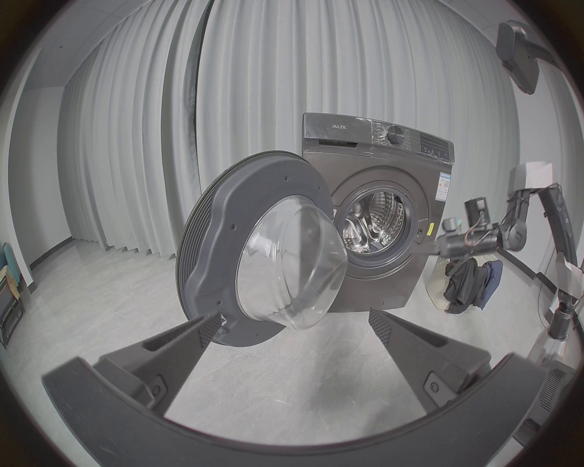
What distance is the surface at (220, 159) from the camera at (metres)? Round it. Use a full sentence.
Looking through the camera, the surface at (220, 159) is about 0.95 m away.
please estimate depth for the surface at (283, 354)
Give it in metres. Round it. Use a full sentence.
In camera coordinates, the surface at (283, 354) has a depth of 0.54 m.
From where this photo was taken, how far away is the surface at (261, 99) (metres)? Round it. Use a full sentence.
The camera is separated from the surface at (261, 99) by 0.76 m.
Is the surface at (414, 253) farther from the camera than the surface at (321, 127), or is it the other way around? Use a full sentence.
Given the surface at (414, 253) and the surface at (321, 127), the farther one from the lens is the surface at (414, 253).
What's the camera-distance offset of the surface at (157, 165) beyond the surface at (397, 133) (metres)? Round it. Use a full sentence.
The camera's distance to the surface at (157, 165) is greater than its distance to the surface at (397, 133) by 0.39 m.
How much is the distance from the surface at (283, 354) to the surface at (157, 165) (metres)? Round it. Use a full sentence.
distance from the surface at (283, 354) to the surface at (157, 165) is roughly 1.26 m
